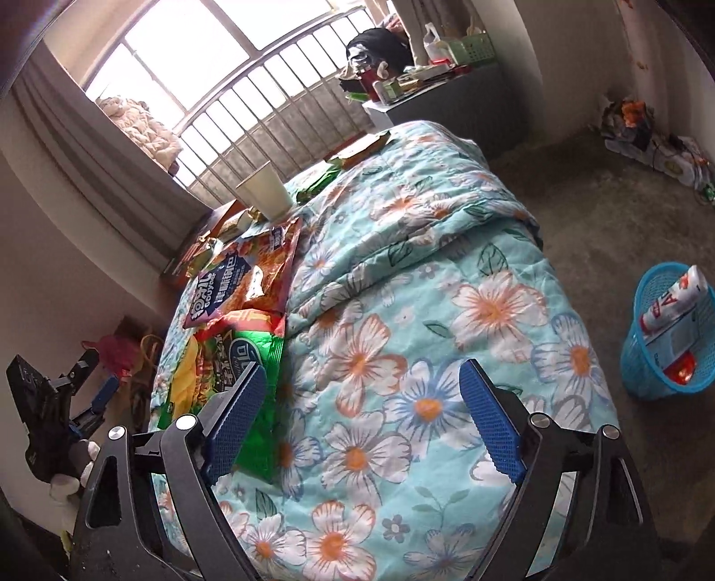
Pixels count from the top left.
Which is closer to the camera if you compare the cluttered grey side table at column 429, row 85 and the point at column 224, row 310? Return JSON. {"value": "point at column 224, row 310"}
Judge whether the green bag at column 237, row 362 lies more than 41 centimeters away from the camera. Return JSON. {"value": false}
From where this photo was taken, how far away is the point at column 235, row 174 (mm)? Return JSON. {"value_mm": 2073}
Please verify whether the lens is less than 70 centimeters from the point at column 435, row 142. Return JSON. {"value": true}
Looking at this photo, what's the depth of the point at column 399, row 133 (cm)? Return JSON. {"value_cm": 38.7}
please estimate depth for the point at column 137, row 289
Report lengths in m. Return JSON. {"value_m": 1.045}
